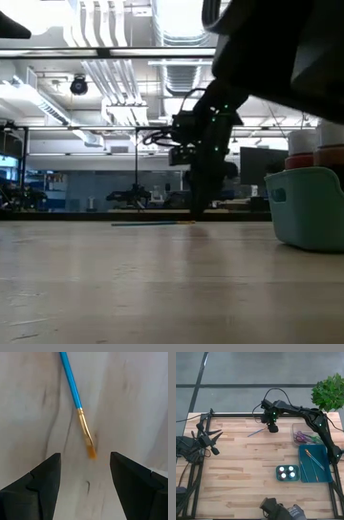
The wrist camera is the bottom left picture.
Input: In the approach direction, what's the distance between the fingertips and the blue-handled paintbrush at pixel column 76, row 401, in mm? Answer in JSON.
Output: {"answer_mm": 30}
